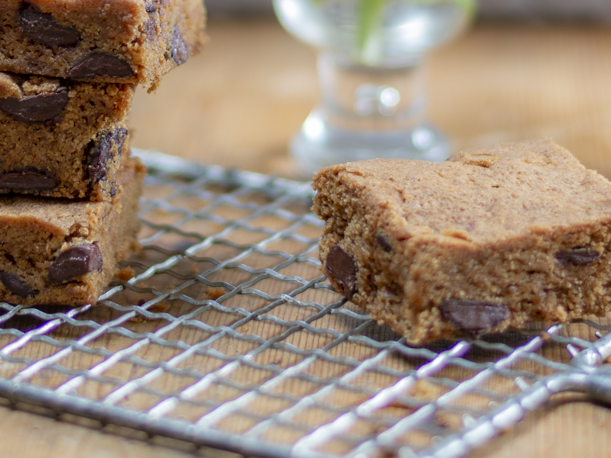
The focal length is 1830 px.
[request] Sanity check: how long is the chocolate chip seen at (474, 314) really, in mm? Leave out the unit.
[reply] 15
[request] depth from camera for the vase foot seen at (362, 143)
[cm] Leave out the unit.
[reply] 48.9
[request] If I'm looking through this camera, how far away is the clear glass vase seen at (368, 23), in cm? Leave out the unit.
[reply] 48.2
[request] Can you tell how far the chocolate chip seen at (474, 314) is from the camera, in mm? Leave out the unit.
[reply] 380
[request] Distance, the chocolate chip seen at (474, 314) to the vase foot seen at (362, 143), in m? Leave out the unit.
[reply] 0.115
